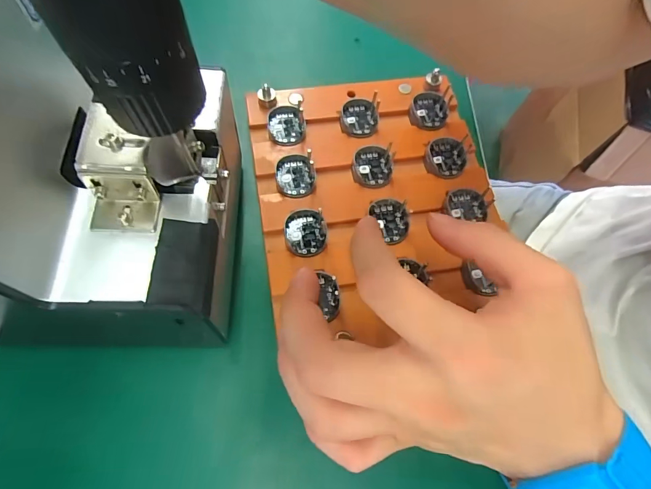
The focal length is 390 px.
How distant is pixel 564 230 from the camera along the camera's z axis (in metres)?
0.391

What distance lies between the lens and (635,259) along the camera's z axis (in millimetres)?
320

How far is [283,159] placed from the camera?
251 millimetres

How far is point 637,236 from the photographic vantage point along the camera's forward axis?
1.084ft

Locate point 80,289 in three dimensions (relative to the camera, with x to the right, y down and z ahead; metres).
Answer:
(-0.092, 0.017, 0.147)

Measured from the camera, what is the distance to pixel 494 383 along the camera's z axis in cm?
14.4

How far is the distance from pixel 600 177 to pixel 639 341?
579mm

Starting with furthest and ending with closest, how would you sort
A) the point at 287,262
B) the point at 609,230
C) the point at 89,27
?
the point at 609,230 → the point at 287,262 → the point at 89,27

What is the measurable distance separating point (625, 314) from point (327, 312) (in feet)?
0.782

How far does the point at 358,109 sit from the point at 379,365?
0.614ft

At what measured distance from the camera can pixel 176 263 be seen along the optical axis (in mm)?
153

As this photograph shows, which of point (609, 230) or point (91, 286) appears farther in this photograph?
point (609, 230)

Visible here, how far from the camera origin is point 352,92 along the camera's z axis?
0.282 m

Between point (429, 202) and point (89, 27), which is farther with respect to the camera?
point (429, 202)

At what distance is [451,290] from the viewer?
227 mm

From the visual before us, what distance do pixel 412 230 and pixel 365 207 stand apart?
32 millimetres

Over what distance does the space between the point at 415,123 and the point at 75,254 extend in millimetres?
219

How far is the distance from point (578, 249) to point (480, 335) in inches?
11.00

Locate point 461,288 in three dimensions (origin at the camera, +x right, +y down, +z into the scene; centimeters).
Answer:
(7.9, 2.6, 22.7)

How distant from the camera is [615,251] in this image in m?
0.333

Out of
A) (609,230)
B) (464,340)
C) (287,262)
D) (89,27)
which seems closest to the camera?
(89,27)

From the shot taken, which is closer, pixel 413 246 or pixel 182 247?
pixel 182 247

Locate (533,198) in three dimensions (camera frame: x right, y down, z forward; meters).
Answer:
(0.232, -0.051, 0.438)
